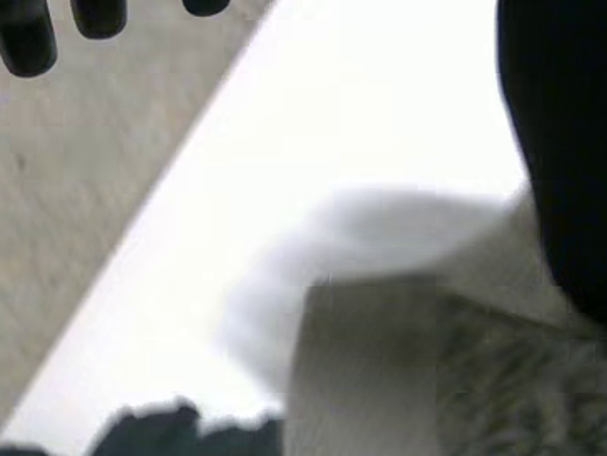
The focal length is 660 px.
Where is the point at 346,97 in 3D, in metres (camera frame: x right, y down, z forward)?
(0.026, -0.082, 0.426)

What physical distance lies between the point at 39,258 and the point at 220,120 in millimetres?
183

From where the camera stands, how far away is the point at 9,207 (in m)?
0.49

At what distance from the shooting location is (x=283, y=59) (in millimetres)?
506

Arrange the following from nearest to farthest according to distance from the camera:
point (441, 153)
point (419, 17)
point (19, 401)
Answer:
1. point (441, 153)
2. point (419, 17)
3. point (19, 401)

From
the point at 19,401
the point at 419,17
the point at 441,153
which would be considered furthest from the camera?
the point at 19,401

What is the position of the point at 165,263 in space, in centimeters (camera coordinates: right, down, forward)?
(-9.7, 2.5, 45.0)

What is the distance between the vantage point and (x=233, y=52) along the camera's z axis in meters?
0.56

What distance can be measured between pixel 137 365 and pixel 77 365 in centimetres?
8.3

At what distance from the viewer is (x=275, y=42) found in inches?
20.92

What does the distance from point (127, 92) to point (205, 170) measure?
0.10m

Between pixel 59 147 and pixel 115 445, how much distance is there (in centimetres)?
31.2

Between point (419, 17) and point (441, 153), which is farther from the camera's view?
point (419, 17)

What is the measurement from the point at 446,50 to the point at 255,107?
0.15 m

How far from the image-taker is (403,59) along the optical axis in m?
0.42

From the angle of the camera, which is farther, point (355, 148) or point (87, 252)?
point (87, 252)

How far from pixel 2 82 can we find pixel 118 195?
124mm

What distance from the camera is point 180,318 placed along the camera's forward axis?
15.81 inches

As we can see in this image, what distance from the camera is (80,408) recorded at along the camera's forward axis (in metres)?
0.42

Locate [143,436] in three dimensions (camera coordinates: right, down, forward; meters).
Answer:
(-0.063, 0.083, 0.250)

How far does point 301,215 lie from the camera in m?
0.38

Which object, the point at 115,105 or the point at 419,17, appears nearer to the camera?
the point at 419,17

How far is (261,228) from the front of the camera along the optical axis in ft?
1.31
